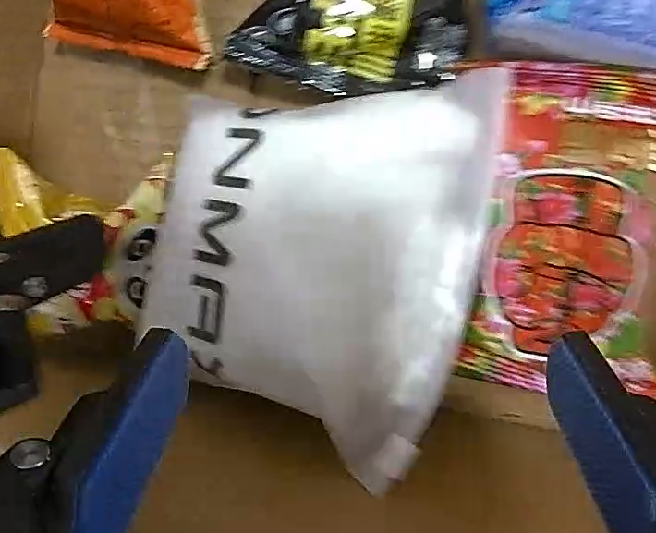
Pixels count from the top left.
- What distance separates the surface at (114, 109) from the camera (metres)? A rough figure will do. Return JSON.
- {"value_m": 0.21}
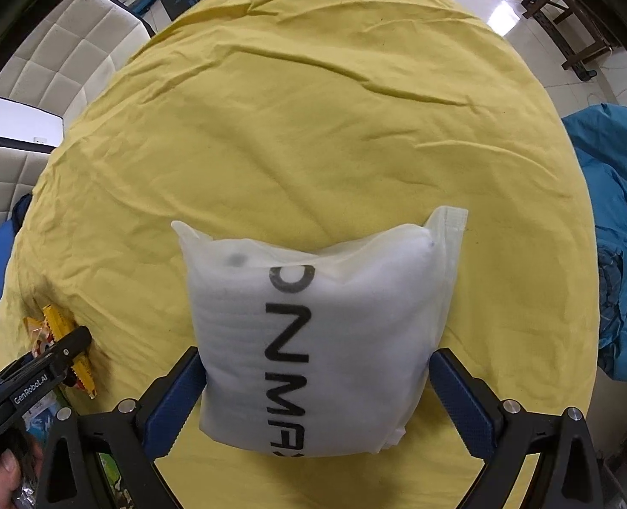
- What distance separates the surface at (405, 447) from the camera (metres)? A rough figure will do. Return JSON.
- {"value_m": 0.10}
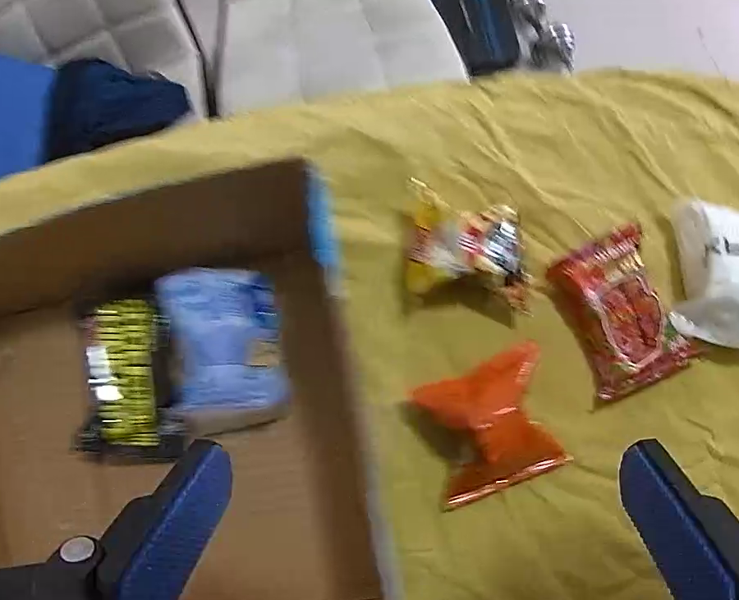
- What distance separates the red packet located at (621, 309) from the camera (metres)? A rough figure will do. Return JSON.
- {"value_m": 0.31}
